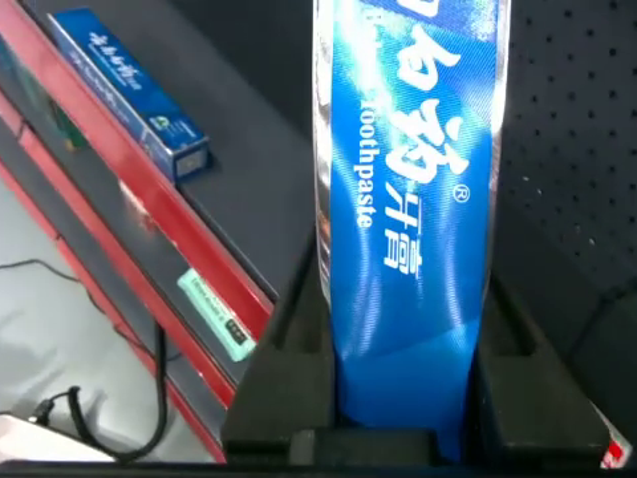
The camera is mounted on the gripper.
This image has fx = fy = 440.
how far away is the flat blue box located at x=128, y=86 from the spot at pixel x=234, y=133
Don't use digits.
four inches
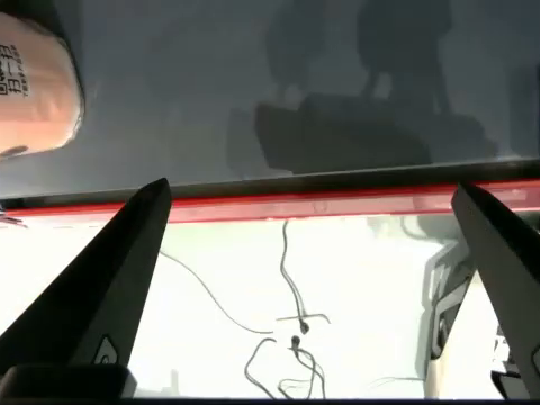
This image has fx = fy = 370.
how far away is the spot at pixel x=132, y=189 from the spot at pixel x=225, y=27
Don't use digits.
five inches
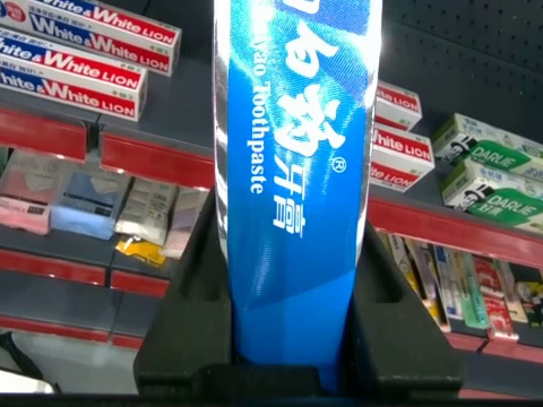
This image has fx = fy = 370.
how far away is the spot at pixel x=78, y=288 from the spot at pixel x=139, y=323
Don't use digits.
eight inches
